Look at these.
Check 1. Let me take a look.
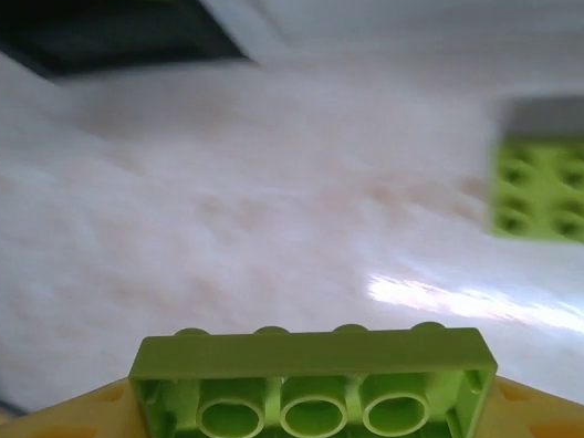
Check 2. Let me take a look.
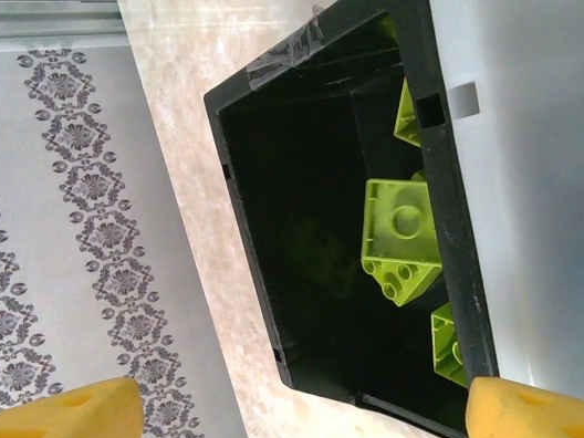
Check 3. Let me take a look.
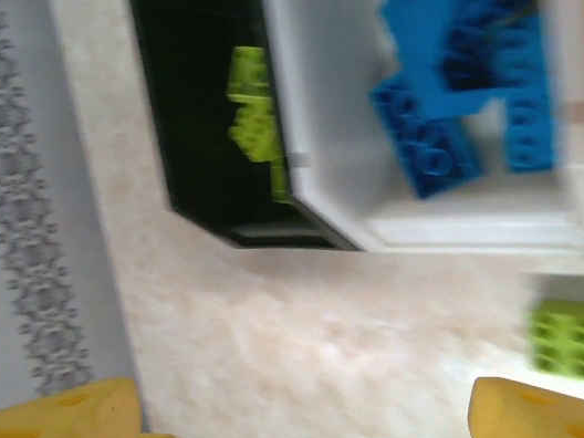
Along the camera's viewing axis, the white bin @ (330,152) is 20.8 centimetres out.
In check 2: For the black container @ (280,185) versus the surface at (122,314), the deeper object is the surface at (122,314).
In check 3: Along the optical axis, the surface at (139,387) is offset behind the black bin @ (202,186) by 29.6 centimetres.
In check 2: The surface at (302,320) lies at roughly 20.6 centimetres from the camera.
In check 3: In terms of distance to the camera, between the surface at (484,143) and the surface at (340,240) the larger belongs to the surface at (340,240).
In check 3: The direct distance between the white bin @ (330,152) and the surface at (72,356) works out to 54.7 centimetres.
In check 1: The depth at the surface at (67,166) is 28.6 centimetres.
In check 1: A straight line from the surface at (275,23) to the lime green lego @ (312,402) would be 10.8 centimetres long.
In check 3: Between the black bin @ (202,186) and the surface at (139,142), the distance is 19.5 centimetres.
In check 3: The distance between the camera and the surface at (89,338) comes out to 61.1 centimetres.
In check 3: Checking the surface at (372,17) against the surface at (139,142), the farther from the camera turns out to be the surface at (139,142).
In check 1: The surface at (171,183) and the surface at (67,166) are 9.2 centimetres apart.
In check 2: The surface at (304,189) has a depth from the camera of 20.9 centimetres.
